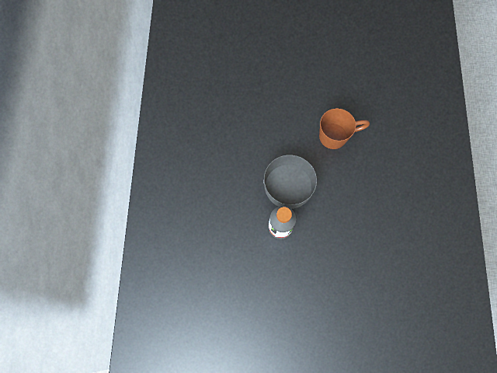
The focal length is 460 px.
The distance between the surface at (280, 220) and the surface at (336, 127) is 13 inches.
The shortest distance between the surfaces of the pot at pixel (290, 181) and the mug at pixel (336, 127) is 3 inches.
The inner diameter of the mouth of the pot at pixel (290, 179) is 5 inches.
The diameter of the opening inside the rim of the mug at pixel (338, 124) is 3 inches.
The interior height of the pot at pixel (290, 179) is 2 inches.
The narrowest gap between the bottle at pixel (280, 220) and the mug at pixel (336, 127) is 8 inches.
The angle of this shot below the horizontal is 72°.
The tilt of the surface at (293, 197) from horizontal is 0°.
